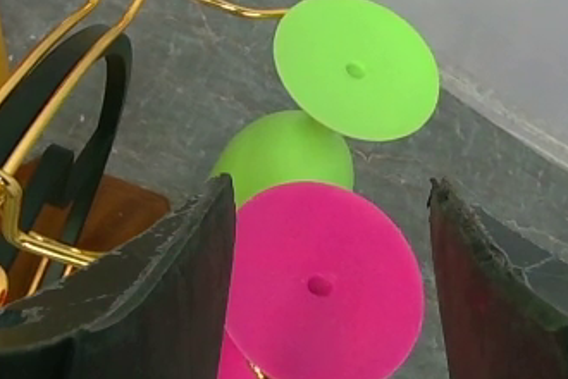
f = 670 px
(1) tool tip to the green disc at [357, 66], distance please
Solution: 14.6cm.
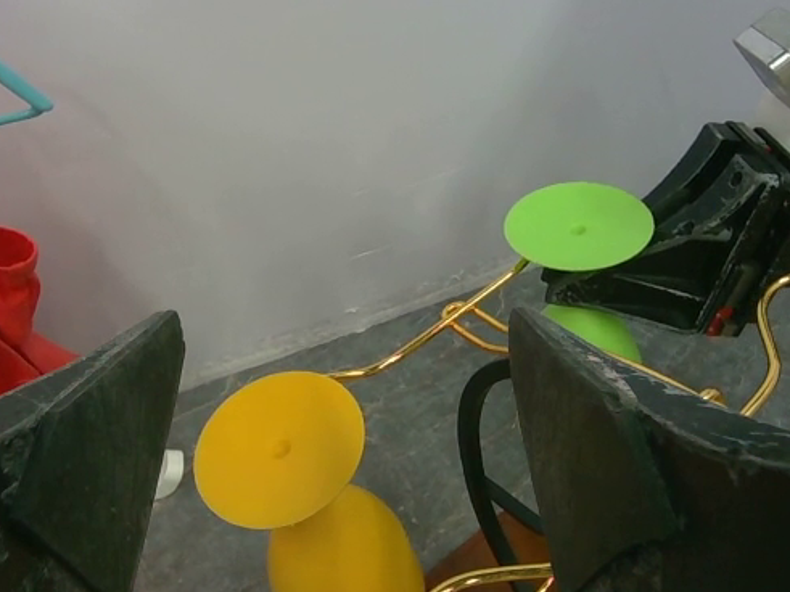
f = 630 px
(2) tool tip to the green disc at [570, 226], distance please
Solution: 21.5cm.
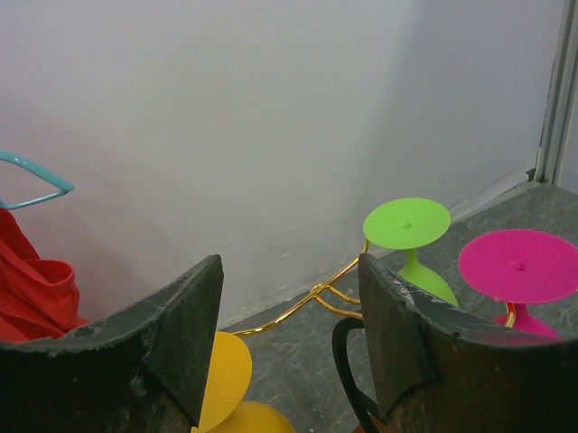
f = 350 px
(3) tool tip to the red cloth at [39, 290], distance please
Solution: 31.5cm.
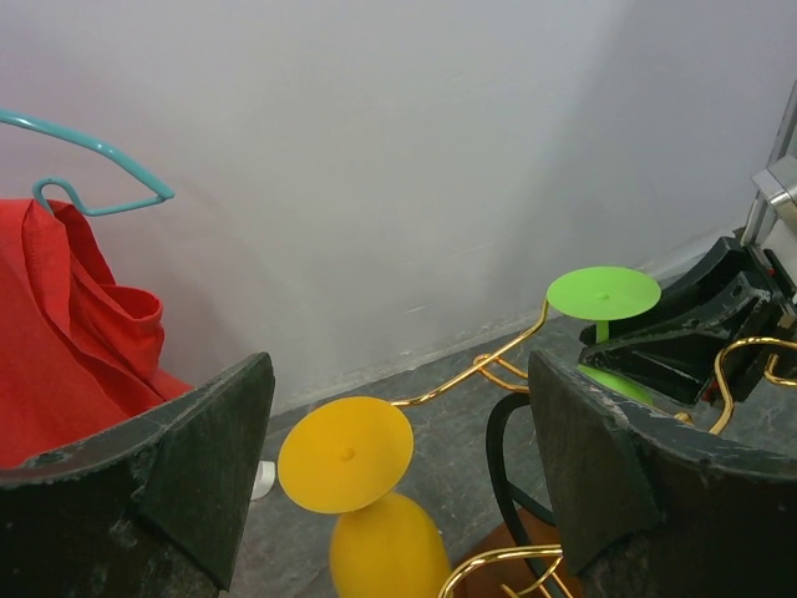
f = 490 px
(4) tool tip to the red cloth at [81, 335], distance please
Solution: 29.4cm.
